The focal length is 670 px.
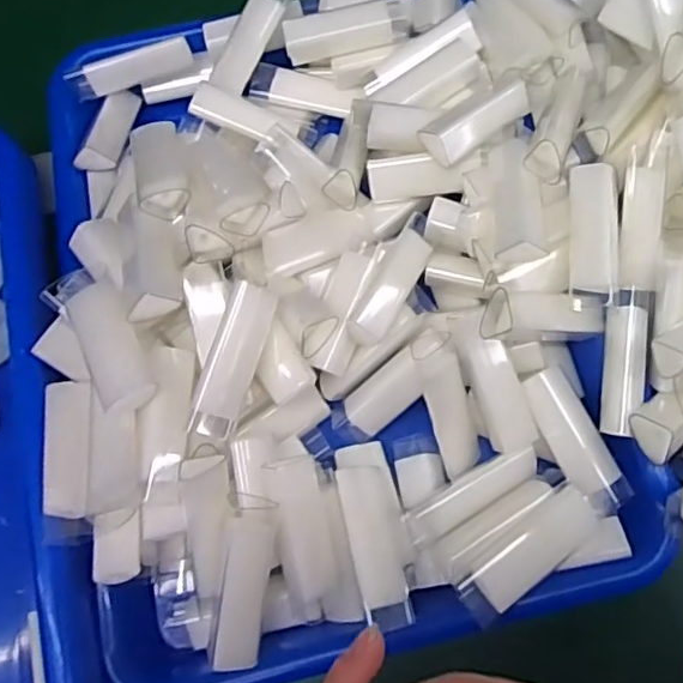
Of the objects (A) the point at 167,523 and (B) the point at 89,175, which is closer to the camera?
(A) the point at 167,523

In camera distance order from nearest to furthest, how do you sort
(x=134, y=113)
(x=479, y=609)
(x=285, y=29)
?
1. (x=479, y=609)
2. (x=285, y=29)
3. (x=134, y=113)

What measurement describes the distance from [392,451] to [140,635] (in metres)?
0.13

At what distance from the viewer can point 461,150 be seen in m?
0.30

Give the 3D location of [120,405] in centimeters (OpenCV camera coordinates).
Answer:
(-8.6, 2.4, 27.7)

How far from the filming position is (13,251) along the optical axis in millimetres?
328

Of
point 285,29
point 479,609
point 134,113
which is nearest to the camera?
point 479,609

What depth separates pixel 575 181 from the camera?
28.5 centimetres

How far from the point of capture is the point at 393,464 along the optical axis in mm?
312

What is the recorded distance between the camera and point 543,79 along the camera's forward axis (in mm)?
323

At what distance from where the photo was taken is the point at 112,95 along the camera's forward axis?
36.9cm

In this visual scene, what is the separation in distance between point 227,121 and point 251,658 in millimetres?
243

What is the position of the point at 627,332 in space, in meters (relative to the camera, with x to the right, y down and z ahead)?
(0.121, -0.004, 0.276)

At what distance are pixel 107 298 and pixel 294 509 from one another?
0.382 feet

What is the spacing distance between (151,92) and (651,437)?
0.31 meters

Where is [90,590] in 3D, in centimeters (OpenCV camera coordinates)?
(-9.8, 9.7, 28.5)

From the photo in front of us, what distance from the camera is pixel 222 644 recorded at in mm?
274

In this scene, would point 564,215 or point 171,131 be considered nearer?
point 564,215

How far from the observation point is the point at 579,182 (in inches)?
11.21

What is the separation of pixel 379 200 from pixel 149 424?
0.15 metres

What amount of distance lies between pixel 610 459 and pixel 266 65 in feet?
0.88

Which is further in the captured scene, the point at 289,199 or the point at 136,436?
the point at 289,199

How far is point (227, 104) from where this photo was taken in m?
0.35
